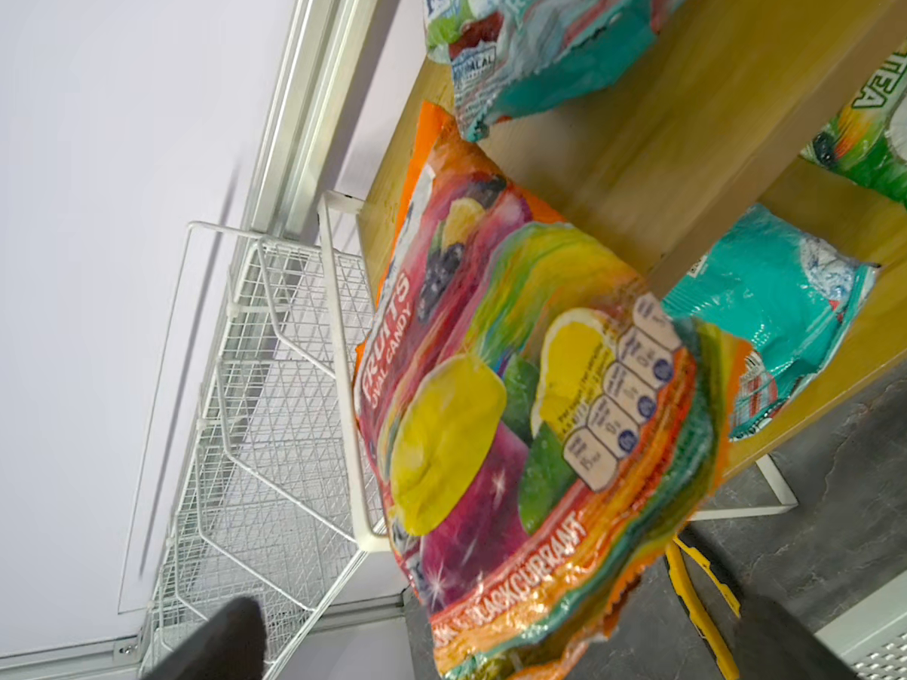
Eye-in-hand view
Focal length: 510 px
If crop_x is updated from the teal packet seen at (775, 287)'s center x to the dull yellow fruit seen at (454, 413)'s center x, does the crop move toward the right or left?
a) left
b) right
a

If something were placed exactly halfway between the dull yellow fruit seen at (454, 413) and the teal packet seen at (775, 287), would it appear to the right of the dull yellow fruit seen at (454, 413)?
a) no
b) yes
b

